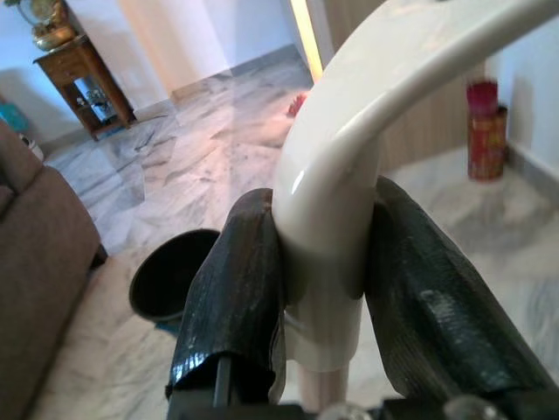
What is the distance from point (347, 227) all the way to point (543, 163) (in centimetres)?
117.8

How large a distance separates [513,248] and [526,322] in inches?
7.74

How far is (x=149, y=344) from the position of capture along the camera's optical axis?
111.4cm

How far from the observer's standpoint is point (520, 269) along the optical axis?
0.90m

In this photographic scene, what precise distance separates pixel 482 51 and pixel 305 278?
7.0cm

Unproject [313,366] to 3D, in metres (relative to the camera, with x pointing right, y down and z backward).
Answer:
(0.009, 0.047, -0.102)

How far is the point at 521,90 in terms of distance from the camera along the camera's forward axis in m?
0.99

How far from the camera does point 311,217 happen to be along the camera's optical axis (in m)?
0.07

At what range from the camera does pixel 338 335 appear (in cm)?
9.4

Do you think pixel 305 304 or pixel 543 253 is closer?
pixel 305 304

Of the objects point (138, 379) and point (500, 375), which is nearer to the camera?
point (500, 375)

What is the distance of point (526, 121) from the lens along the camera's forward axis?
100.9cm

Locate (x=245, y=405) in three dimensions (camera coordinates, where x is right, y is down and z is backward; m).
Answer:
(-0.009, 0.055, -0.096)

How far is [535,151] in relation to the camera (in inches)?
39.81

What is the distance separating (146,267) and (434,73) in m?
0.98

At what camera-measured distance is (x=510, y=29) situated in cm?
8.4

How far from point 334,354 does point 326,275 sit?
1.52 inches

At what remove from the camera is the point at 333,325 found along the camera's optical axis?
9.0cm

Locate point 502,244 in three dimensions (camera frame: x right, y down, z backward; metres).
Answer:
(0.603, 0.111, -0.960)

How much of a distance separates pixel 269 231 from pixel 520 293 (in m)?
1.02

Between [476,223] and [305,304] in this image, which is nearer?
[305,304]
